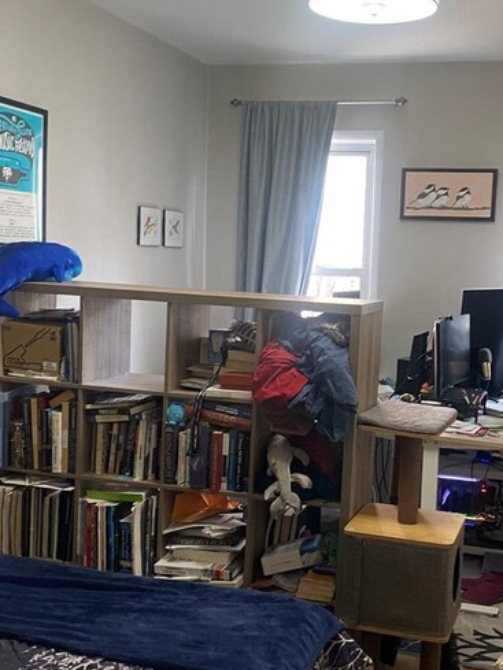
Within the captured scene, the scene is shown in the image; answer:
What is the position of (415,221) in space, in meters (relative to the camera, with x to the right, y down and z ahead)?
(0.97, -0.67, 4.98)

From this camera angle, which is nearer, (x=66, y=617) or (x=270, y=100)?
(x=66, y=617)

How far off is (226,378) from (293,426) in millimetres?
334

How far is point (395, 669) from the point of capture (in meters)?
3.21

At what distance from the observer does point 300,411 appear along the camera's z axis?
3.05 metres

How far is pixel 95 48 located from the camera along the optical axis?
4.13 metres

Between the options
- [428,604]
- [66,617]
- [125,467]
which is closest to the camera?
[66,617]

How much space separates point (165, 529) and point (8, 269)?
1.16 metres

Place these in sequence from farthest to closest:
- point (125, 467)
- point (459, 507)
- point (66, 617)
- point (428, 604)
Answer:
point (459, 507) > point (125, 467) > point (428, 604) > point (66, 617)

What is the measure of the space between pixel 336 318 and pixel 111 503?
1129 mm

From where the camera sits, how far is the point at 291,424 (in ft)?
10.2

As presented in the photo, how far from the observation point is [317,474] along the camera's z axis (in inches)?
126

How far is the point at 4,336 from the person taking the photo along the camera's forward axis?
11.5 feet

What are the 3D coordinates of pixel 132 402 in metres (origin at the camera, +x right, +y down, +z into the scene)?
(-0.46, 0.26, 3.39)

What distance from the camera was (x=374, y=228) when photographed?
510 centimetres

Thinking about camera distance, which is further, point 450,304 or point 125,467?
point 450,304

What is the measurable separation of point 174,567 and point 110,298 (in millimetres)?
1042

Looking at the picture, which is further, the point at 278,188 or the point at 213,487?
the point at 278,188

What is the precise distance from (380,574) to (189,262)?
112 inches

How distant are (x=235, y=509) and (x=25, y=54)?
205cm

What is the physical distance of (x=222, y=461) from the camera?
10.6 feet

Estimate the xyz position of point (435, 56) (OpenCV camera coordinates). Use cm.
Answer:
(103, -157, 477)

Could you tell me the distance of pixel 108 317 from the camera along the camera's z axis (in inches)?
140
